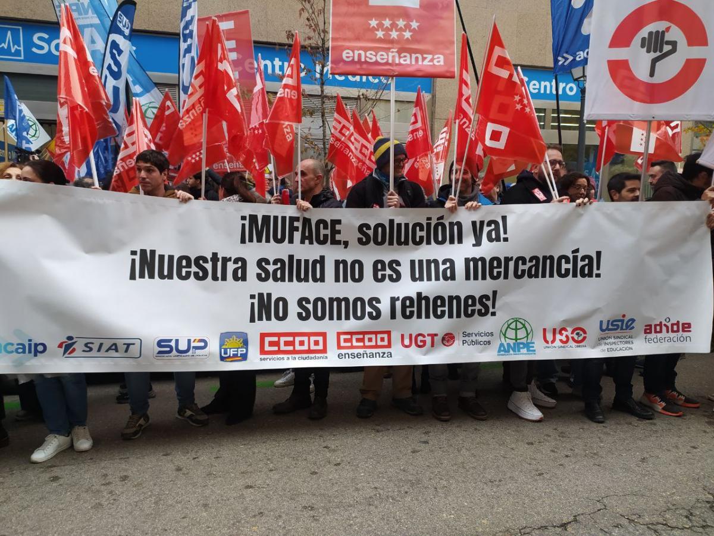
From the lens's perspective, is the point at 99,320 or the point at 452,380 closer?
the point at 99,320

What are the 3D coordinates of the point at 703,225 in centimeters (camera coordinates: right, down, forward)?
(266, -33, 412)

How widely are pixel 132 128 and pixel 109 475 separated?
2.74 metres

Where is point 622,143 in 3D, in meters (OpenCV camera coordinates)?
(2.89, -1.35, 5.83)

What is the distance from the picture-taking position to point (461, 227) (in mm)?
4082

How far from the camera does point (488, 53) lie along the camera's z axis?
3.99 meters

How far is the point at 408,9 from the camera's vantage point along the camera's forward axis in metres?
4.11

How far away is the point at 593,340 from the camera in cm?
407

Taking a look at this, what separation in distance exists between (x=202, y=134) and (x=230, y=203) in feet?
2.11

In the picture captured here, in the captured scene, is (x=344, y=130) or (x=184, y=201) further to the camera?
(x=344, y=130)

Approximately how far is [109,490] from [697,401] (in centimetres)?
466

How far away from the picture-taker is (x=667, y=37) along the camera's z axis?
4.09m

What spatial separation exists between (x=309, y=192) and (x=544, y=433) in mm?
2662

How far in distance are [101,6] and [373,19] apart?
3.79 meters

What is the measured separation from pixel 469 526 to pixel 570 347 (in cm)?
187

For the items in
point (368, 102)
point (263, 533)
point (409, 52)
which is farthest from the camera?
point (368, 102)

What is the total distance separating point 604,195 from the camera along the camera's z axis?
44.1 feet

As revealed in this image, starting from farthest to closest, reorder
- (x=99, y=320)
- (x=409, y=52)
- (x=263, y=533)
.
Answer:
1. (x=409, y=52)
2. (x=99, y=320)
3. (x=263, y=533)

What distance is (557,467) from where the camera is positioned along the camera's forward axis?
11.0ft

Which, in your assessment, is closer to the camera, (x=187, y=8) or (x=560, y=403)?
(x=560, y=403)

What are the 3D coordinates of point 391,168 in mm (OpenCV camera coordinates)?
(264, -750, 4066)

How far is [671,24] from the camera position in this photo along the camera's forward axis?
13.4 feet

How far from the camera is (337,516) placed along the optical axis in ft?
9.11
